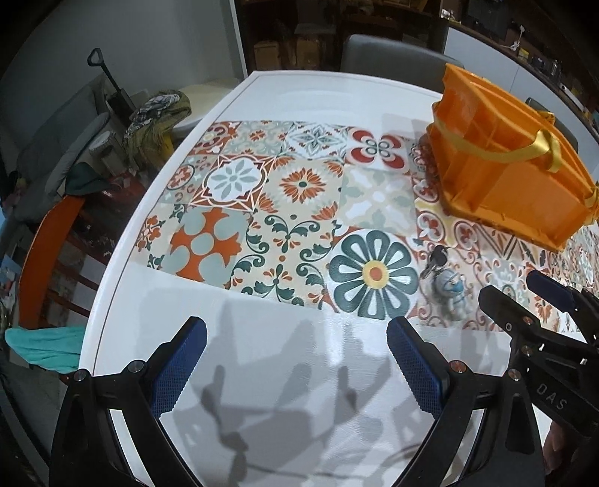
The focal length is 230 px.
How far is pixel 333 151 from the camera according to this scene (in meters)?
0.296

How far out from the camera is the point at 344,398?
164 millimetres

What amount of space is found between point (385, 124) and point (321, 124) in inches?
4.49

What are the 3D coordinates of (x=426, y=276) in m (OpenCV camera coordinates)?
(0.132, 0.022, 0.207)

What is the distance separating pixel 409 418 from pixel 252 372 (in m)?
0.149

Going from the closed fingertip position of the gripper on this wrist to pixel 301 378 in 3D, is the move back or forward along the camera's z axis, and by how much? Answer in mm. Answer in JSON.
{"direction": "forward", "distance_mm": 44}

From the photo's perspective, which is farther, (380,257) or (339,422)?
(380,257)

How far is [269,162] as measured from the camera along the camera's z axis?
0.291 metres

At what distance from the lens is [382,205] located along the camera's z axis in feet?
0.816

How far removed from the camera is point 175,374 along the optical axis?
0.248ft

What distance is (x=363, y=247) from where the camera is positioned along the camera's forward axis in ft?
0.741

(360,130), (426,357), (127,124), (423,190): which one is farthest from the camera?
(127,124)

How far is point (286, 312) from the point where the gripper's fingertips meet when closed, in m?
0.074

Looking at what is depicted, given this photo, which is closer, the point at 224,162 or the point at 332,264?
the point at 332,264

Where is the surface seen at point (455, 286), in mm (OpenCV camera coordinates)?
(146, 29, 175)

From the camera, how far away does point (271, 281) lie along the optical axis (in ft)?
0.708

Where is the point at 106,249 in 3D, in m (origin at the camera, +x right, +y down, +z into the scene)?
(-0.423, -0.012, 0.381)

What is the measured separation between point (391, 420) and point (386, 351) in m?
0.066

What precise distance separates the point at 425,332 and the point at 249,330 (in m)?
0.163

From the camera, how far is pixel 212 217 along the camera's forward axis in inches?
9.99

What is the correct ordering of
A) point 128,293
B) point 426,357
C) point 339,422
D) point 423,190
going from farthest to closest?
point 423,190
point 128,293
point 339,422
point 426,357

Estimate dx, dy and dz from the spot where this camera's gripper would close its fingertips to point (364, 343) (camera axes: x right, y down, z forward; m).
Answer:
(0.060, 0.042, 0.054)

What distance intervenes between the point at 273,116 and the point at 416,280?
0.344 m

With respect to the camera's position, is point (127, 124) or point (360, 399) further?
point (127, 124)

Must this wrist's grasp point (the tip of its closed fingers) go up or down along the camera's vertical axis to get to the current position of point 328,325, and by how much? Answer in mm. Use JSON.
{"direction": "down", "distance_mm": 27}

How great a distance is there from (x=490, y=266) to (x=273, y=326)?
10.23 inches

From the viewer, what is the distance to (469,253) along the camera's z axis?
214 mm
